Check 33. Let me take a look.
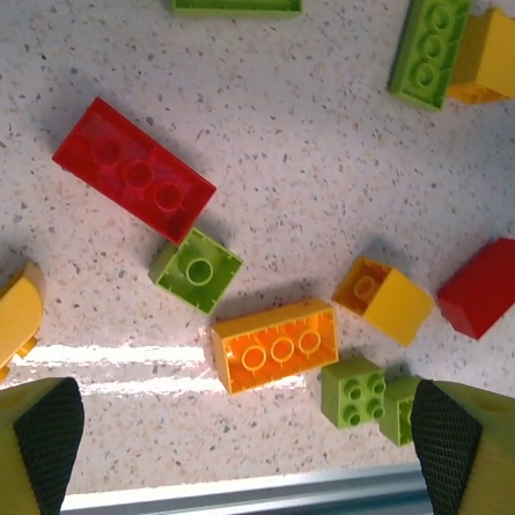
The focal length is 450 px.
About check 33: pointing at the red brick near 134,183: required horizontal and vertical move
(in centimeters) 4.9 left / 0.6 up
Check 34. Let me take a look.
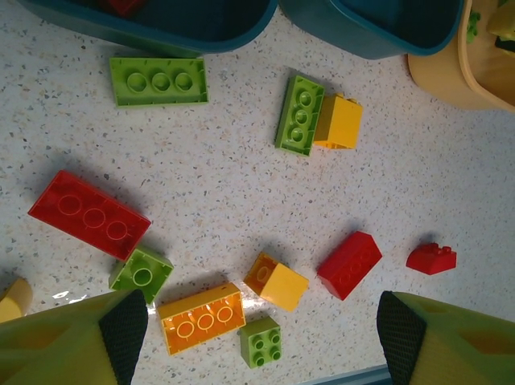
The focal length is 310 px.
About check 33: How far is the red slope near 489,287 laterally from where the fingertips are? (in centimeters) 15.0 right
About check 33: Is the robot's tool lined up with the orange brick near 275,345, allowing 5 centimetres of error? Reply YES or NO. NO
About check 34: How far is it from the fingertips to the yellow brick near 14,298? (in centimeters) 16.8
